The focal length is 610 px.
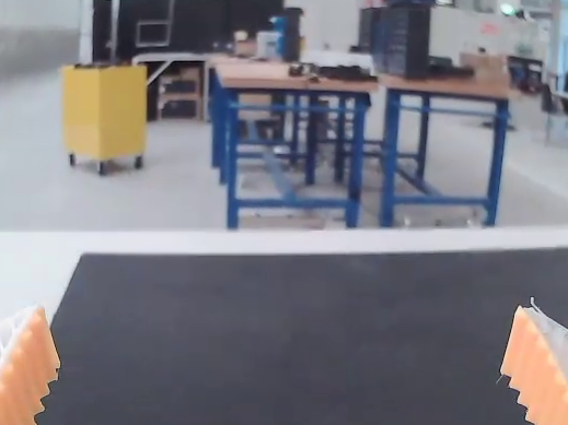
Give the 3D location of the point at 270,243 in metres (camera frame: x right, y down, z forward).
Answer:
(-0.023, 0.054, 1.071)

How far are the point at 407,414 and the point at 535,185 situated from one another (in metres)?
4.97

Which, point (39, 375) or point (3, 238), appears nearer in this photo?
point (39, 375)

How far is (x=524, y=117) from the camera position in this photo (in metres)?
7.92

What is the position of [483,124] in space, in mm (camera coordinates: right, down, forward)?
(2598, -1165, 7454)

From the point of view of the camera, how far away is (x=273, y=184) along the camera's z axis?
441.5 centimetres

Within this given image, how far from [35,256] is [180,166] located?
4.19 metres

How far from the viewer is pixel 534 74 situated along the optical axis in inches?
305.94

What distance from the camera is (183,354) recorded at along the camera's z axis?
68.1 centimetres

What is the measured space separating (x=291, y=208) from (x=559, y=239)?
2.72 meters

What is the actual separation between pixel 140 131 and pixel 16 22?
162.06 inches

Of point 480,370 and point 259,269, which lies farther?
point 259,269

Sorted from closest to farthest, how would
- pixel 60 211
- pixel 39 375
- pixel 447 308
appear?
pixel 39 375, pixel 447 308, pixel 60 211

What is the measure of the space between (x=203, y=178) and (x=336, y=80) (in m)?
1.85

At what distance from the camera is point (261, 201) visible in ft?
11.51

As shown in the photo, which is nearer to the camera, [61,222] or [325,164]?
[61,222]

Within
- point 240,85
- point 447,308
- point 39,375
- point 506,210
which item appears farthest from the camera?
point 506,210

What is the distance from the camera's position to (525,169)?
5.60m

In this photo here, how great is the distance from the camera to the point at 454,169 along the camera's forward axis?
503.1cm

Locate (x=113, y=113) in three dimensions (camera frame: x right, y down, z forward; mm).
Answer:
(-1400, -821, 4738)

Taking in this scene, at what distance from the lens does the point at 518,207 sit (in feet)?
14.14

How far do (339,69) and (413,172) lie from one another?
1641 mm

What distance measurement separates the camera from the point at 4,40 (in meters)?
7.33
